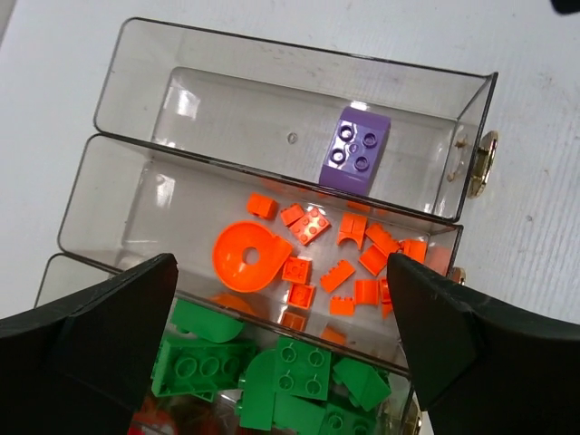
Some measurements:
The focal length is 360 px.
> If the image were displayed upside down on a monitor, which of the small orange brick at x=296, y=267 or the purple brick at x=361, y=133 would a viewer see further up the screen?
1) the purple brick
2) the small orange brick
2
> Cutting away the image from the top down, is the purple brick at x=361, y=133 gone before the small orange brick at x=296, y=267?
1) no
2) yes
2
